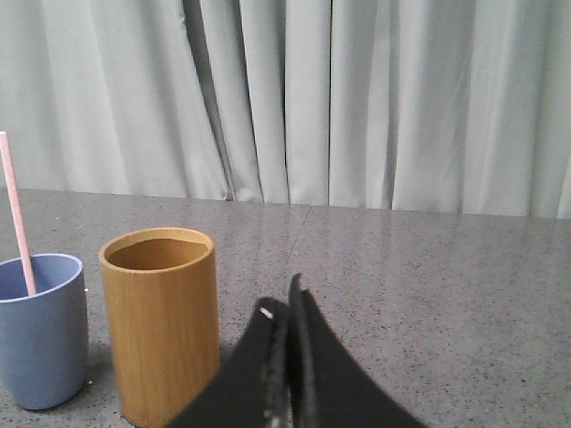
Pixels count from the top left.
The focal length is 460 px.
Which sits closer to the camera, the spot at pixel (410, 350) or the spot at pixel (247, 238), in this frame? Tell me briefly. The spot at pixel (410, 350), I think.
If I'm looking through this camera, how far away is the spot at pixel (51, 195) in mm? Tell me briefly. It's roughly 891 millimeters from the lens.
Looking at this photo, what's the depth of the spot at pixel (92, 97) in mm? Tell me briefly. 846 millimeters or so.
Estimate how far the spot at pixel (410, 350) lies from the spot at pixel (350, 239) in the physical scene. (Unit: mm) Tell me briefly. The distance is about 262 millimeters.
The spot at pixel (388, 56) — depth in mm? Tell me briefly. That's 728 millimeters.
